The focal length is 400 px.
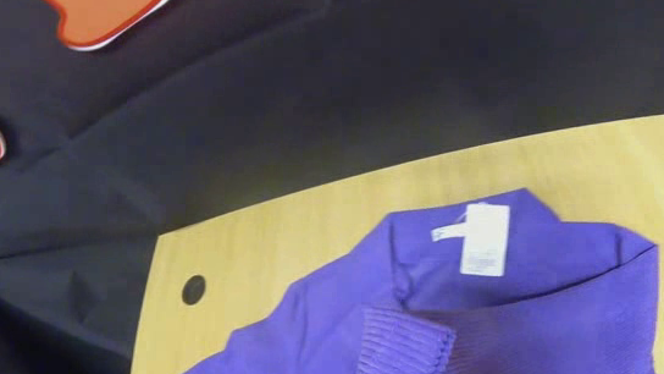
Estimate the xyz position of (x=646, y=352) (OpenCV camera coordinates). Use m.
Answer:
(0.301, 0.156, 0.250)

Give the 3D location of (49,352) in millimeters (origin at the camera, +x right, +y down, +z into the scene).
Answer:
(-698, 402, 685)

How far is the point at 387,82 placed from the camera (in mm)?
372

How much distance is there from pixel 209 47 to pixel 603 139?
1.577ft

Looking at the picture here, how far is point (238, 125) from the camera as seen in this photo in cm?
41.2

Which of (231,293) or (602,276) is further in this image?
(231,293)

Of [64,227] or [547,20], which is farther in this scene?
[64,227]

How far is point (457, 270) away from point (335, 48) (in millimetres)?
285

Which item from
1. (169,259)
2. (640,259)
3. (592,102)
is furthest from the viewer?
(169,259)

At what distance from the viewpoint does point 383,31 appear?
308mm

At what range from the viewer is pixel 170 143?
41.7 centimetres

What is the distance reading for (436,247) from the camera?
431 mm

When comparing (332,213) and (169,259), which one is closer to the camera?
(332,213)

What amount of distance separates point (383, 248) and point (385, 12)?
293 millimetres

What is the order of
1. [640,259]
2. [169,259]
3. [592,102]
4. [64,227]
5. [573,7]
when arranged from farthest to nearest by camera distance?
[169,259] → [64,227] → [592,102] → [640,259] → [573,7]

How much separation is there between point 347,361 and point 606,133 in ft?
1.55

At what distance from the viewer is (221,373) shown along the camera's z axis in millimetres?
451

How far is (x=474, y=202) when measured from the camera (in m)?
0.45

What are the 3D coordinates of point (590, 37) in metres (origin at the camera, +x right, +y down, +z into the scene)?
(0.245, -0.185, 0.299)

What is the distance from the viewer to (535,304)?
1.091 feet

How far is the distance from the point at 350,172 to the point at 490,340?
318 millimetres

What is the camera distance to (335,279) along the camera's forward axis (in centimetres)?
45.1

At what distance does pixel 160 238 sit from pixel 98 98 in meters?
0.44
